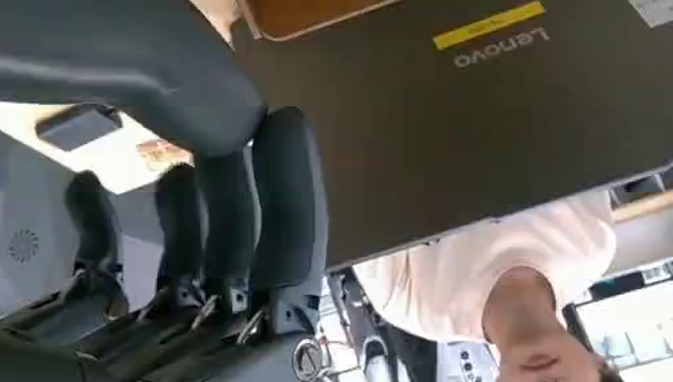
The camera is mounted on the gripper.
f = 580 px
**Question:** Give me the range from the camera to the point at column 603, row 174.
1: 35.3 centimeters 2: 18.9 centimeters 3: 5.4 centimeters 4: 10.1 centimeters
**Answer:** 1

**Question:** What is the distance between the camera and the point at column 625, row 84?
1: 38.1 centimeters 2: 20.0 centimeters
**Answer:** 1

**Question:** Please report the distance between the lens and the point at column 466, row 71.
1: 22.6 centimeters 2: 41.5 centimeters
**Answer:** 2

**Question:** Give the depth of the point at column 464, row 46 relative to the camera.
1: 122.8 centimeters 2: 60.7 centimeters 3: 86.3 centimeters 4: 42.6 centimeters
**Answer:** 4

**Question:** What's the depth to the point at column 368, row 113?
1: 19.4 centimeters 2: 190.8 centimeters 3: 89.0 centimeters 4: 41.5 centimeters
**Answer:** 4

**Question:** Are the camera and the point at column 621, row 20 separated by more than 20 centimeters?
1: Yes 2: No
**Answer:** 1

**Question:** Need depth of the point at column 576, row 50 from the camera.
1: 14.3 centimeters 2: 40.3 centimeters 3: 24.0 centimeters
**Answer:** 2

